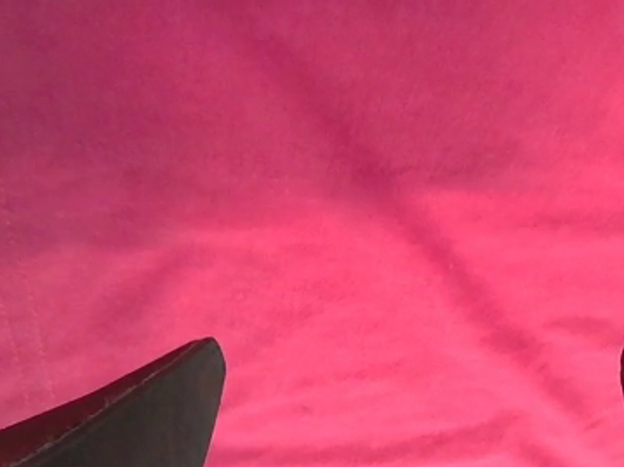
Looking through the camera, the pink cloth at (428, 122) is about 166 mm away.
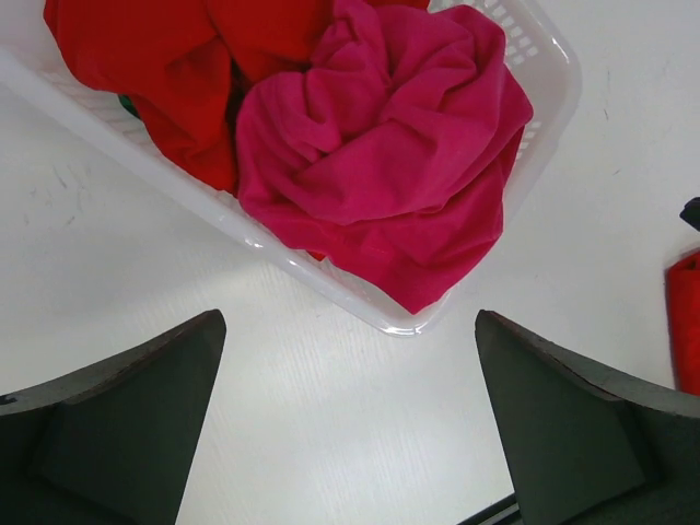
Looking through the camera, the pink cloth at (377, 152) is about 247 mm away.
